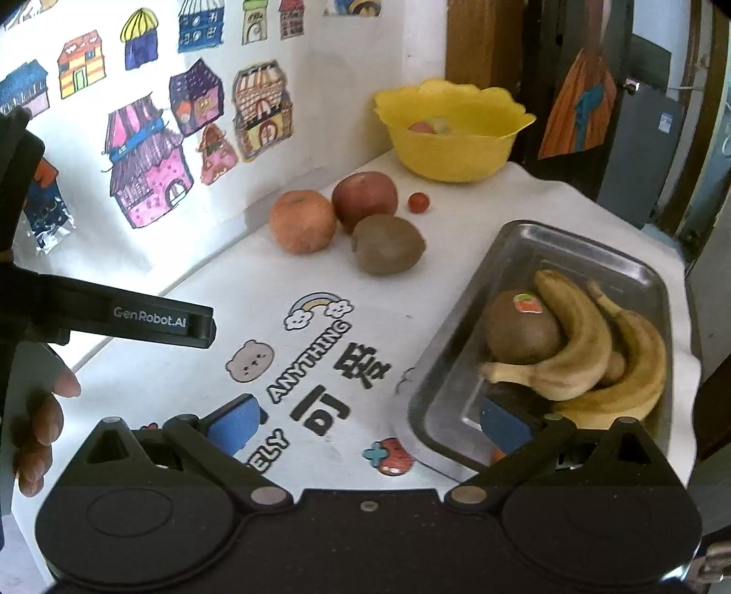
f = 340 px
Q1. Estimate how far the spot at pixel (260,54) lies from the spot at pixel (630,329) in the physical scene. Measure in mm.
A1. Approximately 432 millimeters.

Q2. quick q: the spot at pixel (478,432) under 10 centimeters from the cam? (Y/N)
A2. N.

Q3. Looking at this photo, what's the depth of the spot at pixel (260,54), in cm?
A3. Approximately 25.6 centimeters.

